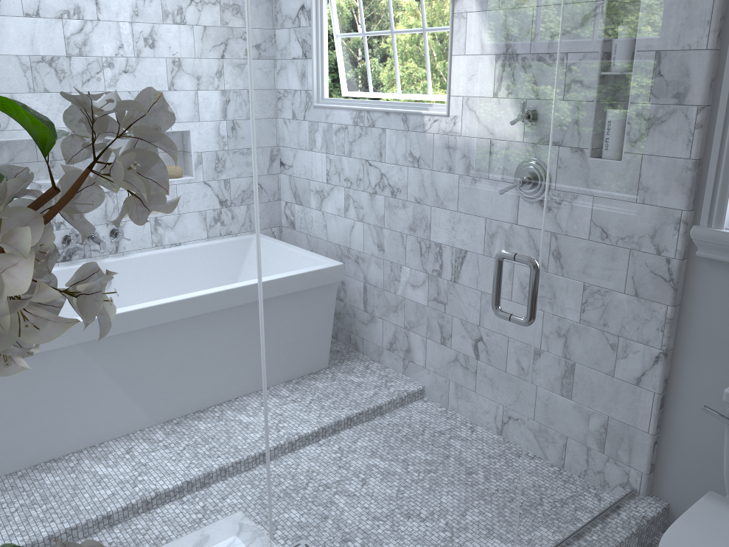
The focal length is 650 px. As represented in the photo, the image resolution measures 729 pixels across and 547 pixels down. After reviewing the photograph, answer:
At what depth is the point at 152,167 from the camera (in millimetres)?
513

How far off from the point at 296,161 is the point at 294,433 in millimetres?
2342

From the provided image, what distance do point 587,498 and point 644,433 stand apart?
6.06 feet

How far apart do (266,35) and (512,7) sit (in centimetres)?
201

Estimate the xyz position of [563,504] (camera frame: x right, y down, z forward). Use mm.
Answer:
(1154, 1341, 3796)

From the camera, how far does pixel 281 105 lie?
17.4ft

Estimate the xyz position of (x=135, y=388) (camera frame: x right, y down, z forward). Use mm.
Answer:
(-1341, 677, 3824)

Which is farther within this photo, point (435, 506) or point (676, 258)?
point (435, 506)

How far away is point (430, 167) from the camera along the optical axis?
4.47m

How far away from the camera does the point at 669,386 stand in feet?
7.50

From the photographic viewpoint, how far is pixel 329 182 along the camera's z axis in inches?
192

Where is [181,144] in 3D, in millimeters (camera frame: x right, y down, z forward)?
(-1425, -1008, 5088)

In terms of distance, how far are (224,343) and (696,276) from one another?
2724 mm

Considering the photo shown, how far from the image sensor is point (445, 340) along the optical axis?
13.2ft

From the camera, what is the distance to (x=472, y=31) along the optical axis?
15.2ft

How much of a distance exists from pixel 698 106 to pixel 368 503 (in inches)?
87.6

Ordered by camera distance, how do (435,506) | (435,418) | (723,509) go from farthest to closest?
(435,418) → (435,506) → (723,509)

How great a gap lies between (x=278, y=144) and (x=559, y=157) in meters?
2.21

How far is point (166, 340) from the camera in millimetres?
3940

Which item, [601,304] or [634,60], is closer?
[601,304]

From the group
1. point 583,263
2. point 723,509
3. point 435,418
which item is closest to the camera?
point 723,509

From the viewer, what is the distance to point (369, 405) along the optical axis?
3797mm
